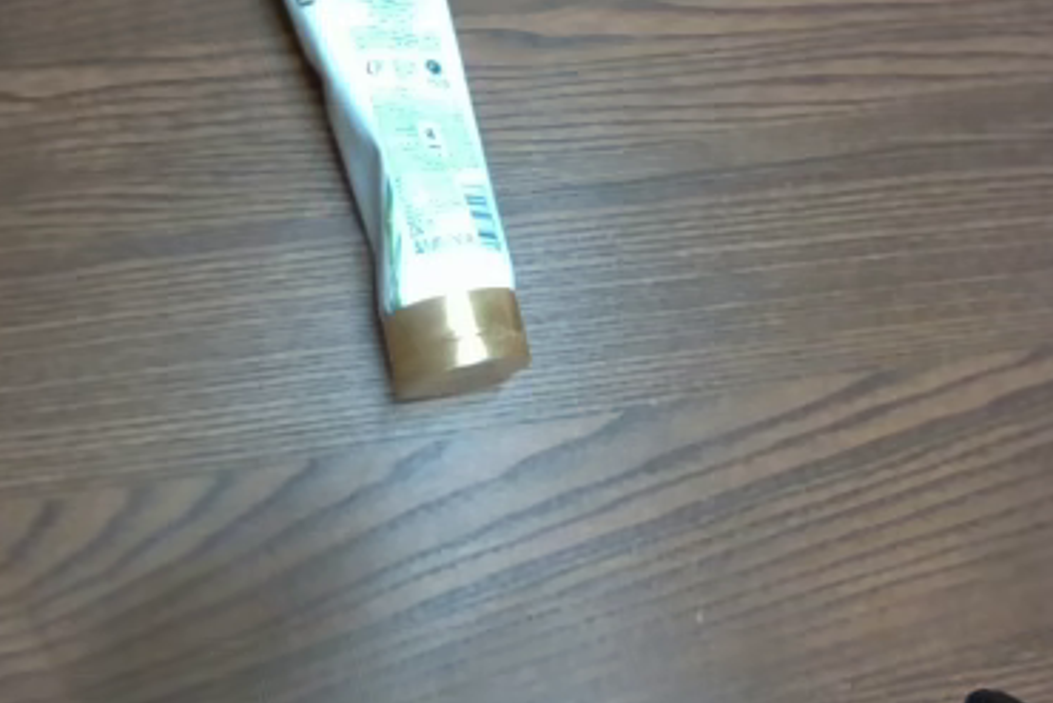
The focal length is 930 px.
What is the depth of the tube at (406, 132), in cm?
32.6
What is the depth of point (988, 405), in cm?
37.3
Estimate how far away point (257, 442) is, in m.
0.341
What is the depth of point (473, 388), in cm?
33.7
